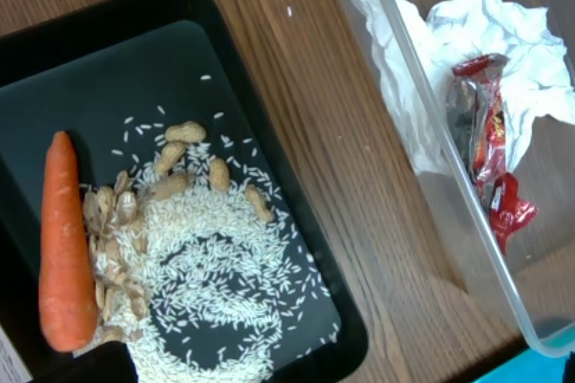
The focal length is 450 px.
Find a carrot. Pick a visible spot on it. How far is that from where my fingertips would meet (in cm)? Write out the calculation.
Where the fingertips would meet: at (346, 368), depth ~ 9.5 cm
Carrot: at (68, 311), depth ~ 26.8 cm
Ahead = object depth - fingertip depth = 26.8 - 9.5 = 17.3 cm
Right of the fingertips ~ -16.8 cm
Down from the fingertips ~ 2.8 cm
Distance = sqrt(ahead**2 + right**2 + down**2) = sqrt(17.3**2 + (-16.8)**2 + 2.8**2) = 24.3 cm
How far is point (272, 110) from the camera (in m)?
0.317
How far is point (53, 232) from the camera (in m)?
0.268
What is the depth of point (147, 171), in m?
0.296
